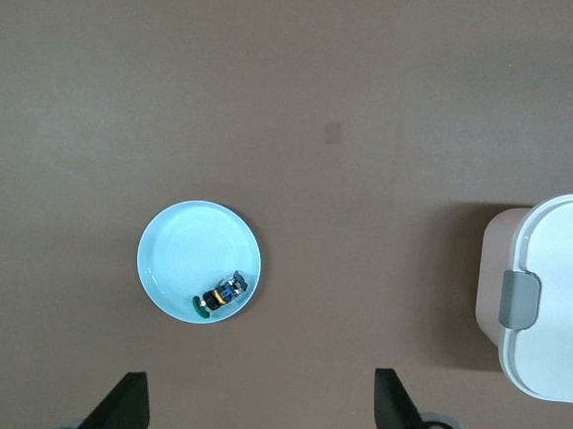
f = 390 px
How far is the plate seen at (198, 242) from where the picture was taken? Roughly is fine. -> 58 centimeters
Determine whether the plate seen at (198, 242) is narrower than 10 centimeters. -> No
